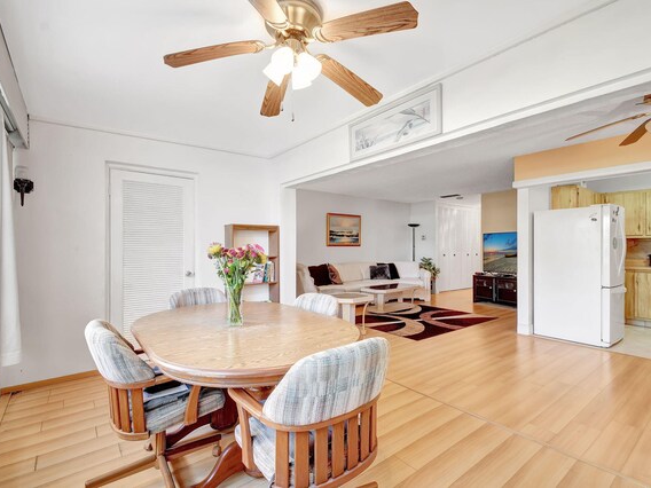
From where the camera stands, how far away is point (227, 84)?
2.37m

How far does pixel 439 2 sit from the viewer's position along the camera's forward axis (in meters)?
1.60

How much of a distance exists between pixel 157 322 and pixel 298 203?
4.76 m

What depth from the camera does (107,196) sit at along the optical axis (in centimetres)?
327

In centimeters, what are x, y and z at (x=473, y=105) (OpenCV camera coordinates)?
(98, -91, 210)

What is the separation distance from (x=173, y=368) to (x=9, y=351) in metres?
1.77

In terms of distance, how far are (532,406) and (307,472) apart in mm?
2208

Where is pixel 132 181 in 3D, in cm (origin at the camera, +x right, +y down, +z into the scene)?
(-211, -68, 343)

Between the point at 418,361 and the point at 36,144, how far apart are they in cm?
433

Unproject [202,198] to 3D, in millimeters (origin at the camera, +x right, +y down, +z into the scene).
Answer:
(-1493, -547, 3822)

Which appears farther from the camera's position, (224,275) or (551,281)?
(551,281)

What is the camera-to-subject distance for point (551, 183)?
13.3 ft

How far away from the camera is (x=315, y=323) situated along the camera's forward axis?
6.53ft

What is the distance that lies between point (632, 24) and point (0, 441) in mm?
4356

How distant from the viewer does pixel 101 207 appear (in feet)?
10.6

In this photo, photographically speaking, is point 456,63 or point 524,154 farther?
point 524,154

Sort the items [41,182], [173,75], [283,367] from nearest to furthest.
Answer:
[283,367]
[173,75]
[41,182]

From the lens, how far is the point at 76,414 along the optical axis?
8.02 ft

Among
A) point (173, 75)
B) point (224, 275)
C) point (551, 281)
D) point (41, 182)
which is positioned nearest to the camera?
point (224, 275)

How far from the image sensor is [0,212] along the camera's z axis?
2065 mm

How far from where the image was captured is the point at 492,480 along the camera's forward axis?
1685mm

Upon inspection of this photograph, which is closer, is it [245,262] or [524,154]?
[245,262]

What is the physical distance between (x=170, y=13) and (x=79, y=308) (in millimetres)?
2848
